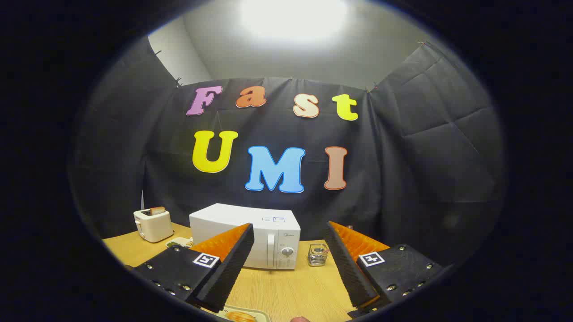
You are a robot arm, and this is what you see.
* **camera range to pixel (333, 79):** 1.74 m
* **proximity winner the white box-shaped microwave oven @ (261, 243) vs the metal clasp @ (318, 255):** the white box-shaped microwave oven
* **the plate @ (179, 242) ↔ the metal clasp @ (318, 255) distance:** 0.64 m
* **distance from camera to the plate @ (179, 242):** 0.45 m
